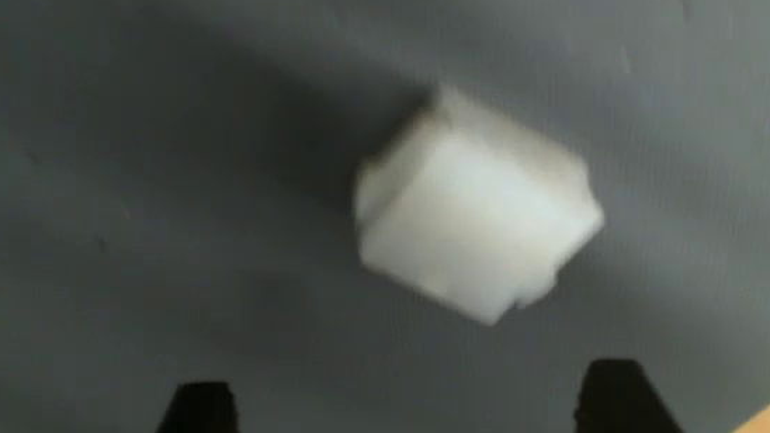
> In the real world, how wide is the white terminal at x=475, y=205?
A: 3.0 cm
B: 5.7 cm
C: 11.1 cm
A: 3.0 cm
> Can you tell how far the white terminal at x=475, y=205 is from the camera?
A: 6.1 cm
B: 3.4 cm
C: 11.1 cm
C: 11.1 cm
